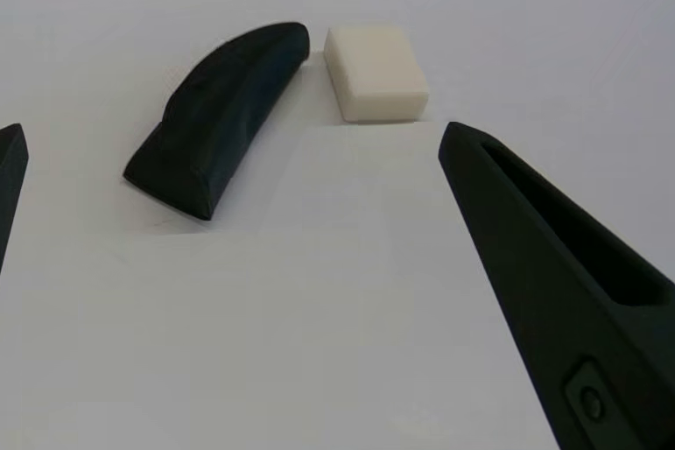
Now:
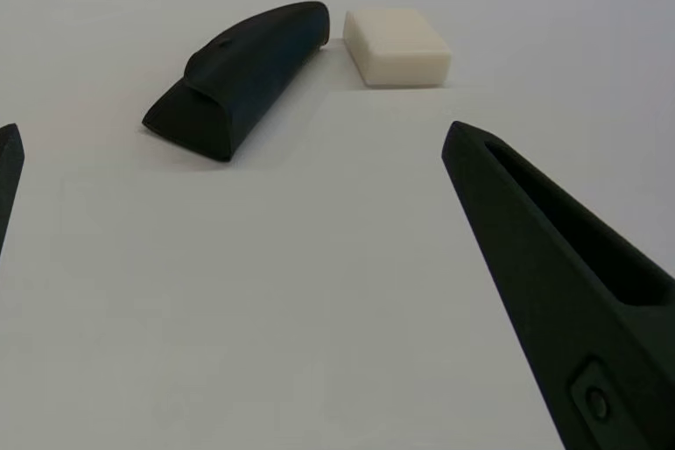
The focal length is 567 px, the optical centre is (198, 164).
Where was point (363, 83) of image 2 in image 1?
[342, 118]
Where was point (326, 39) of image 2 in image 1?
[307, 57]
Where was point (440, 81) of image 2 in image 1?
[418, 116]
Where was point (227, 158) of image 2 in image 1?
[207, 217]
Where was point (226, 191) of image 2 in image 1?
[208, 251]
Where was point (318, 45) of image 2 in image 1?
[297, 66]
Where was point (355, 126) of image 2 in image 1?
[330, 172]
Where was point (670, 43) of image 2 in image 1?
[645, 58]
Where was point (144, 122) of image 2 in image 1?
[125, 174]
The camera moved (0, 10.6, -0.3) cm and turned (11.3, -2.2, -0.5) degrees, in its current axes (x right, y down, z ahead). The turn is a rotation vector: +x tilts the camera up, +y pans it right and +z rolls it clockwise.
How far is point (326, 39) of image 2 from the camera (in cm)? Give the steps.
Match in image 1: (307, 57)
Lens distortion: small
Corrected for the turn = (307, 57) rotated by (-11.3, 2.2, 0.5) degrees = (328, 171)
Shift in y = 171 - 39 = 132 px
Pixels from centre = 171 - 164 = 7 px
Depth = (focal length * move down - pixels from centre * move ahead) / shift = (567 * 10.6 - 7 * (-0.3)) / 132 = (6010.2 - (-2.1)) / 132 = 6012.3 / 132 = 45.5 cm
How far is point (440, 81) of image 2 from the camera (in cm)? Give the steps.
Match in image 1: (418, 116)
Lens distortion: small
Corrected for the turn = (418, 116) rotated by (-11.3, 2.2, 0.5) degrees = (444, 230)
Shift in y = 230 - 81 = 149 px
Pixels from centre = 230 - 164 = 66 px
Depth = (focal length * move down - pixels from centre * move ahead) / shift = (567 * 10.6 - 66 * (-0.3)) / 149 = (6010.2 - (-19.8)) / 149 = 6030 / 149 = 40.5 cm
